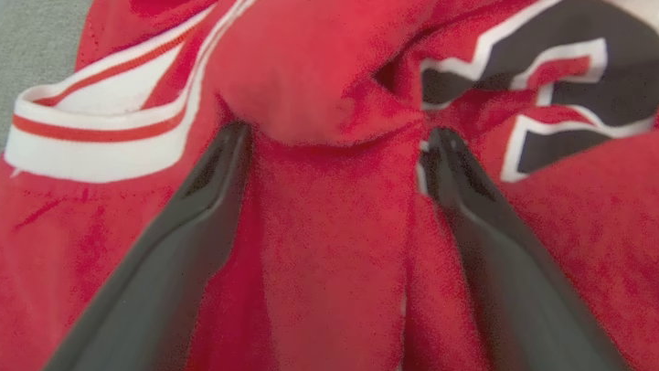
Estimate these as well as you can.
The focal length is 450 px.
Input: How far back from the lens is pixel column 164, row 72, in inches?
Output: Approx. 4.4 inches.
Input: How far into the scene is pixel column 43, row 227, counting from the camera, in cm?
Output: Approx. 11.0 centimeters.
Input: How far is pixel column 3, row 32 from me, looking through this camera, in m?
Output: Approx. 0.164 meters.
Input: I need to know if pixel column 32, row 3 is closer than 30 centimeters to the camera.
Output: Yes.
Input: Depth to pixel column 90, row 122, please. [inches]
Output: Approx. 4.4 inches.
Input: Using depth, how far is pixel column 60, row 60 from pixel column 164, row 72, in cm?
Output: Approx. 6.2 centimeters.
